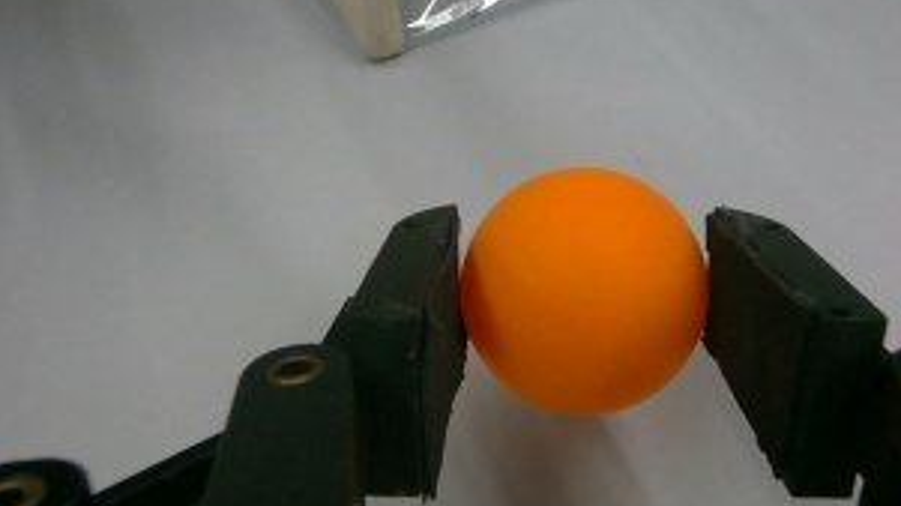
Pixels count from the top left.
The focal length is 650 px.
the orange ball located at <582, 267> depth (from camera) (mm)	76
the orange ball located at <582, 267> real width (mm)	32
